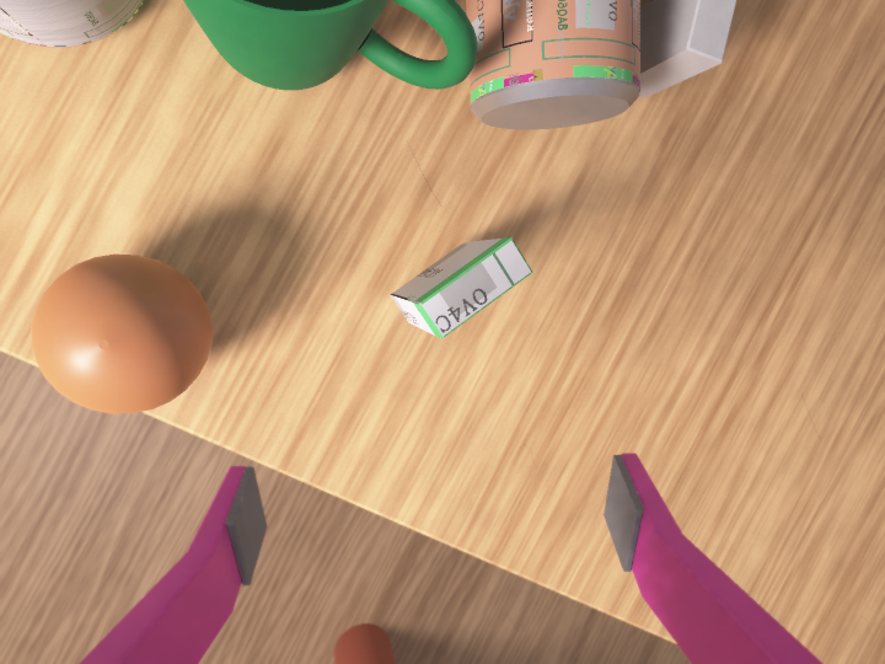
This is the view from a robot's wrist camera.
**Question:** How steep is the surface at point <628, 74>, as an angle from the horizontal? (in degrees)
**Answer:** 31°

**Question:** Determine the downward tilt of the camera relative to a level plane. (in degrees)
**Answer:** 74°

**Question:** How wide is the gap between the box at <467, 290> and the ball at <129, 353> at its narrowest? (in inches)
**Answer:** 2.8 in

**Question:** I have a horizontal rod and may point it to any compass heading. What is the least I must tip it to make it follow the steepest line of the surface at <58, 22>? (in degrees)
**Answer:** 90°

